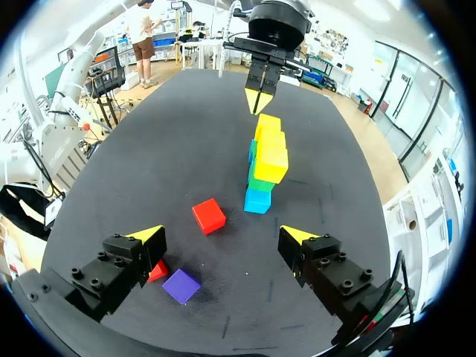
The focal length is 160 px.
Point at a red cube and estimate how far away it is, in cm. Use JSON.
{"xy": [210, 219], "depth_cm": 17.4}
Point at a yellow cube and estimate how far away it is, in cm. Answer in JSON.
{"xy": [271, 156], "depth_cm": 15.9}
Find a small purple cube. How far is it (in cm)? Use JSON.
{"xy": [181, 285], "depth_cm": 12.4}
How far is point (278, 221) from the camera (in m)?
0.207
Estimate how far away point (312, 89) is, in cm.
272.2
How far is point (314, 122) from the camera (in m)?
0.383
